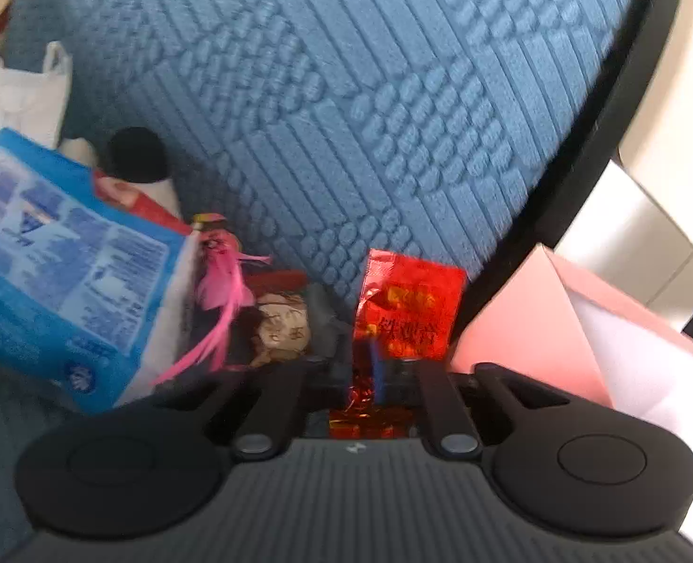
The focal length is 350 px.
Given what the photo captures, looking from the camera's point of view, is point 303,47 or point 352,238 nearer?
point 303,47

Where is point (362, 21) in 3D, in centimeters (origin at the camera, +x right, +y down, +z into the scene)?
(0.6, -10.9, 11.8)

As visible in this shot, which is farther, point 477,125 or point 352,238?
point 352,238

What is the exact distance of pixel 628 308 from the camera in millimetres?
166

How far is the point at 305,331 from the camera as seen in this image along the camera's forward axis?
17.3 cm

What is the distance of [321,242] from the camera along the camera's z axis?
0.603 feet

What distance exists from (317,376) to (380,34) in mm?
134

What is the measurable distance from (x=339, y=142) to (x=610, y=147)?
0.448ft

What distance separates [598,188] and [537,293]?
7.5 cm

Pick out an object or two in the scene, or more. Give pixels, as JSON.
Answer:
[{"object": "red foil packet", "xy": [409, 307]}]

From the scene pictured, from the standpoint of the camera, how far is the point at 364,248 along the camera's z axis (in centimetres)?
18.2

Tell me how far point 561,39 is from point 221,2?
155 mm

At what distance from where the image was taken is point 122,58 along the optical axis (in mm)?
131

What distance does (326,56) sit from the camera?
5.12 inches

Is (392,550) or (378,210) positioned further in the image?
(378,210)

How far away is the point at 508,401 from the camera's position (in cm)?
6.8

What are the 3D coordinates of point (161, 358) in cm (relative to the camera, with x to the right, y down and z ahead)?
(-7.6, 3.3, 12.7)

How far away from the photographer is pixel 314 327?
17.7 cm
